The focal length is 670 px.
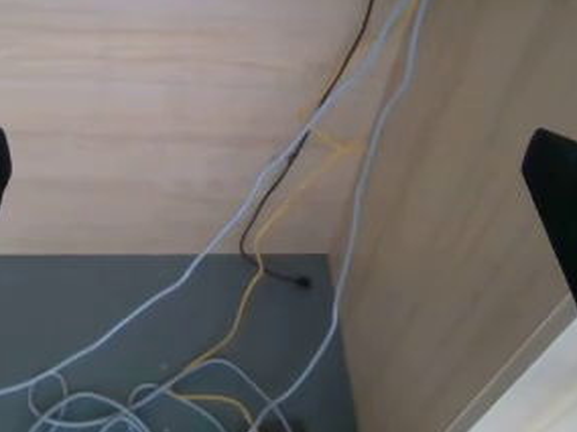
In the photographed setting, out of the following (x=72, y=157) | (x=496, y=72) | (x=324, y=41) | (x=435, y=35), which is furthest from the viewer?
(x=72, y=157)

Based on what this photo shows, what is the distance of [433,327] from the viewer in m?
0.893

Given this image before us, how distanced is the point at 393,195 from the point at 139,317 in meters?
0.527

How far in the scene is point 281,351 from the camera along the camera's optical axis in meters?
1.252

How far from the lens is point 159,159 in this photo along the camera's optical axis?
1123 mm

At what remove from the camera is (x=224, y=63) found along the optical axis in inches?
38.47

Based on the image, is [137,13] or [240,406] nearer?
[137,13]

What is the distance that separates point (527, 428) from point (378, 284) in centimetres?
33.7

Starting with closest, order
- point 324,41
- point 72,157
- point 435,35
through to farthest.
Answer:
point 435,35 < point 324,41 < point 72,157

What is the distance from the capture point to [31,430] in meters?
1.108

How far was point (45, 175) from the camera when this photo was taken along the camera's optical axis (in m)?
1.123

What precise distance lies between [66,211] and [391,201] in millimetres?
574

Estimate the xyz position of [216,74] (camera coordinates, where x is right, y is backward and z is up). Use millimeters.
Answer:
(-104, -989, 208)

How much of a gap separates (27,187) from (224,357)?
1.495 ft

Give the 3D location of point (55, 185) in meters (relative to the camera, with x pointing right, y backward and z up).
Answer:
(-0.396, -1.145, 0.051)

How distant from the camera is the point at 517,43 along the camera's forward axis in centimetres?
69.8

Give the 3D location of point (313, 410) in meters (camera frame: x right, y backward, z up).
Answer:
(0.043, -1.203, -0.332)

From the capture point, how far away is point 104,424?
3.711 ft

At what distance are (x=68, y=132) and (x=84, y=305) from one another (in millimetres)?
355

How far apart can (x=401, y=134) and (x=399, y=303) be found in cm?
24.1

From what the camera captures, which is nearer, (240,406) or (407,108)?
(407,108)

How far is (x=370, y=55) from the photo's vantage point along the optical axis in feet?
3.117
